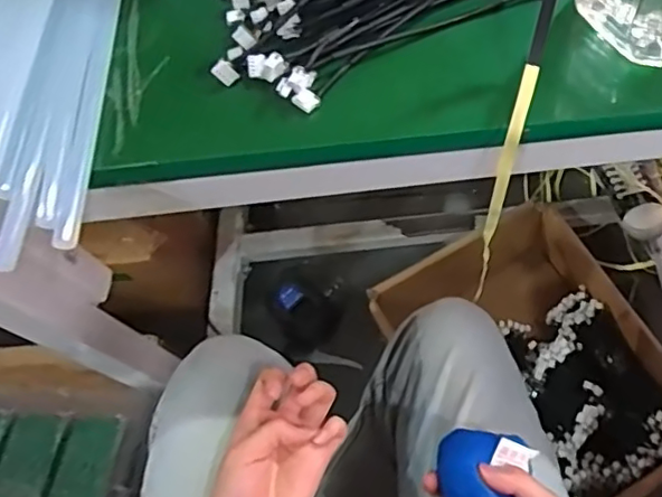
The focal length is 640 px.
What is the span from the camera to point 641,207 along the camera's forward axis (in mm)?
964

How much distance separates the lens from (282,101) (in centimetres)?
40.0

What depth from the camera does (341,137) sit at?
395 millimetres

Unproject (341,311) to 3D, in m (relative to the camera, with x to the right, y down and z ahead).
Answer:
(0.028, 0.105, 1.144)

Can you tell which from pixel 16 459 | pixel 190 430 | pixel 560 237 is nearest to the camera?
pixel 190 430

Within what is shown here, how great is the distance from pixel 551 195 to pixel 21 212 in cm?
97.4

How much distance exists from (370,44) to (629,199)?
0.75m

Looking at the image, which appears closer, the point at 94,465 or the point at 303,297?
the point at 94,465

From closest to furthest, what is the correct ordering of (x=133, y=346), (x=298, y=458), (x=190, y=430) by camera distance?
(x=298, y=458) < (x=190, y=430) < (x=133, y=346)

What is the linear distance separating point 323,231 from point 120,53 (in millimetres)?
718

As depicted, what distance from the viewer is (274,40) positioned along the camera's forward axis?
41.0cm

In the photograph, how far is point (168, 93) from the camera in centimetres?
42.2

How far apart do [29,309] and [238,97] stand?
0.34m

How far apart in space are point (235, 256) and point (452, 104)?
817 mm

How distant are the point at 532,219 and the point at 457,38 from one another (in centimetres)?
67.2

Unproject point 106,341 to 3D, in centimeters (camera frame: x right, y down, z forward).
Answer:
(-22.2, 9.1, 75.6)

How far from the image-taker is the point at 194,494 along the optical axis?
50.6 centimetres

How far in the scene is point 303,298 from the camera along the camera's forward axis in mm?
1150

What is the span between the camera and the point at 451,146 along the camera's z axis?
0.38 meters

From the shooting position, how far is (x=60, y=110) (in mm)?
424

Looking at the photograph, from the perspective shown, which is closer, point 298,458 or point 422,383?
point 298,458

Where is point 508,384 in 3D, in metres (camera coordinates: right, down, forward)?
(0.154, 0.116, 0.544)

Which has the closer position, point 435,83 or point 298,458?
point 435,83
